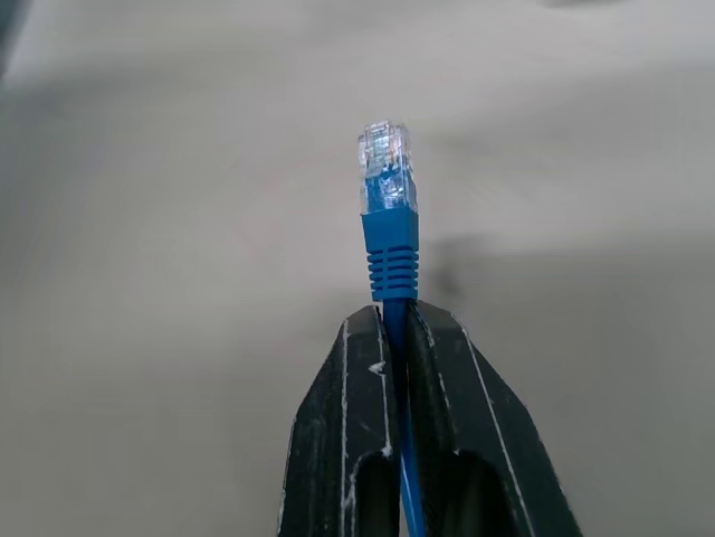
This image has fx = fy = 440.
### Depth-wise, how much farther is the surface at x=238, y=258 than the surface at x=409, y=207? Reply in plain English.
Looks like 1.7 inches.

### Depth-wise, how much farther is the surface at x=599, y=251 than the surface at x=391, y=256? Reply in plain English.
Looks like 1.1 inches.

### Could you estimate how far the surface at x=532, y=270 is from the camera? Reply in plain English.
I'd say 4.7 inches.

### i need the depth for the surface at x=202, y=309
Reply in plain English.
About 5.1 inches.

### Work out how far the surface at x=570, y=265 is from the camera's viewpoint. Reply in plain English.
I'd estimate 4.6 inches.

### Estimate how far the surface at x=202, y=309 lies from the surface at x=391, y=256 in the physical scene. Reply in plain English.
Roughly 2.6 inches in a straight line.

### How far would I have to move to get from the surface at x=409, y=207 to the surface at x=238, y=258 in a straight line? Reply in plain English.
Estimated: 2.5 inches.

